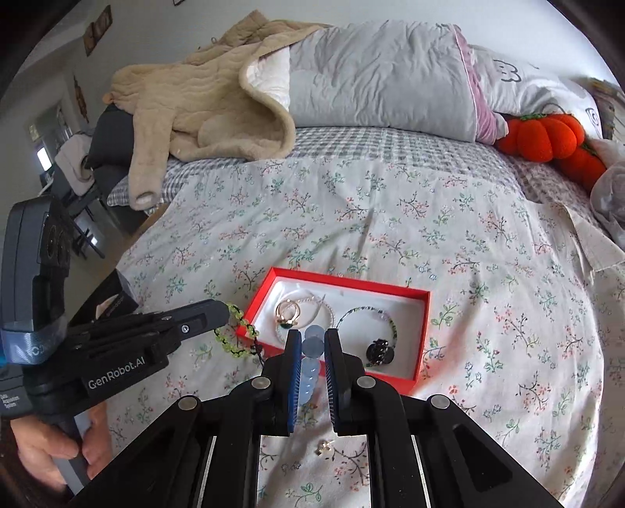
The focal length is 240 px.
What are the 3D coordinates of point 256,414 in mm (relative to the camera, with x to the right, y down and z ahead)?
(-18, 44, 66)

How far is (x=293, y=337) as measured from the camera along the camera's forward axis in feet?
0.359

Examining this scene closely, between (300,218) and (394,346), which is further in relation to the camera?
(300,218)

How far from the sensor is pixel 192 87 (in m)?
0.645

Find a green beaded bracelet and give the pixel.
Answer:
(234,336)

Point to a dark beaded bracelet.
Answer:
[369,312]

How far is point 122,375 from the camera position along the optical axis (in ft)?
0.232

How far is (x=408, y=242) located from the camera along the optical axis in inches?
13.30

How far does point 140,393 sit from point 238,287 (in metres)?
0.217

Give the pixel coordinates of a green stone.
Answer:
(288, 315)

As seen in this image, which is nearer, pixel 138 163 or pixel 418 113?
pixel 418 113

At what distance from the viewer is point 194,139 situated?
75.8cm

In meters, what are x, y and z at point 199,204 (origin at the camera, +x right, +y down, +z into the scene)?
(-0.290, -0.180, 0.548)

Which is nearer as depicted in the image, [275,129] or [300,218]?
[300,218]

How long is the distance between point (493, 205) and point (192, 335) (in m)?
0.477

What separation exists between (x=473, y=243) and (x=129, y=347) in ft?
1.402

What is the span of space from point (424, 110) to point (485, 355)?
59.6cm

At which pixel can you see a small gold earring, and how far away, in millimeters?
(325,448), 186 millimeters

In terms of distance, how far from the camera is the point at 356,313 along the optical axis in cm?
23.8

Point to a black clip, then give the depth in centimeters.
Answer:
(380,352), 19.0 centimeters

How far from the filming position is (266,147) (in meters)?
0.494

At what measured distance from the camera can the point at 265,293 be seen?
10.59 inches

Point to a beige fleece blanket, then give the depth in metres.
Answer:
(203, 102), 0.678 metres
